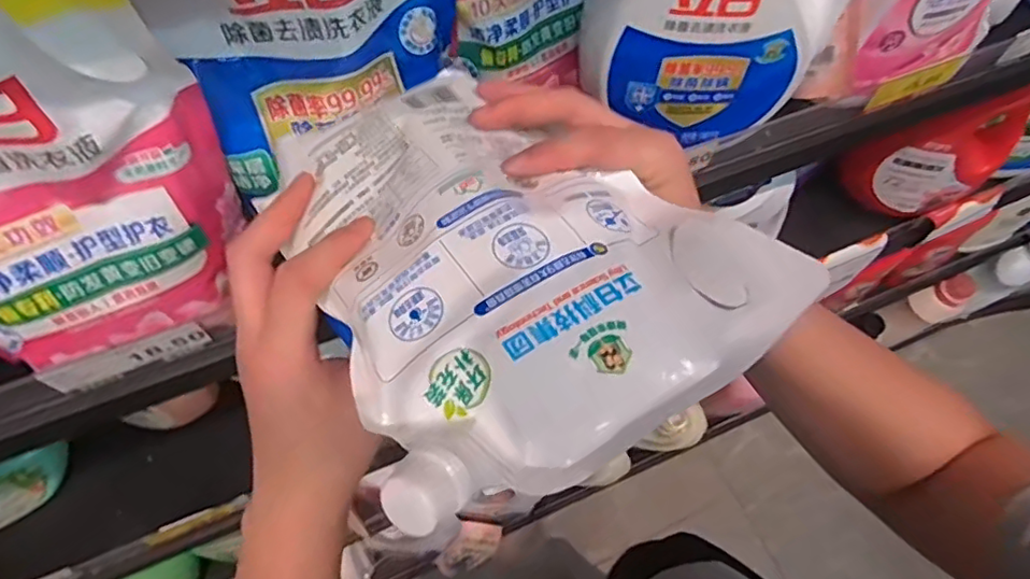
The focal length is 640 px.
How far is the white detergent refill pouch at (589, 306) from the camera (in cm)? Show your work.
Edges: (368, 427), (806, 254)
Physical size ≈ 21.6 cm
Apparent size = √((806 − 368)² + (427 − 254)²) = 471 px
Depth = focal length × physical size / apparent size = 640 × 21.6 / 471 = 29.4 cm
